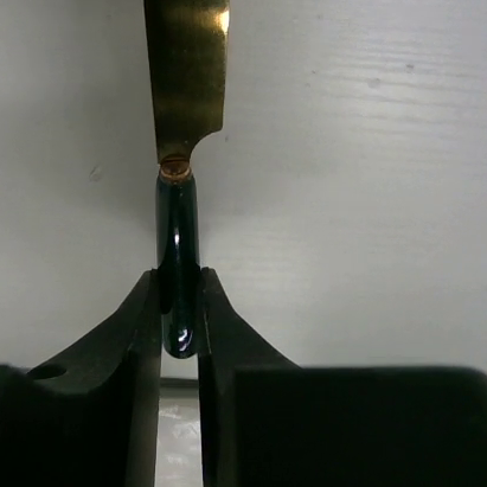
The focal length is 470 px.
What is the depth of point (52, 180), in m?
0.153
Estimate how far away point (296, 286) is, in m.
0.183
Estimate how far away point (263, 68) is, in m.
0.126
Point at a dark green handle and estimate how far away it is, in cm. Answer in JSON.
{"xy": [177, 192], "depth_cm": 11.8}
